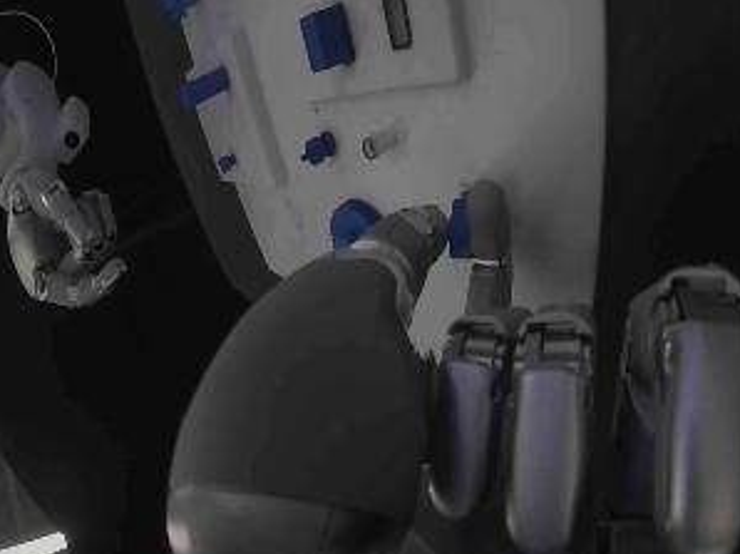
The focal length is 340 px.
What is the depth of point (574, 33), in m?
0.091
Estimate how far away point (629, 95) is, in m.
0.093
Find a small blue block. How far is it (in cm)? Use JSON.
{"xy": [326, 36], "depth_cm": 13.3}
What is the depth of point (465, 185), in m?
0.152
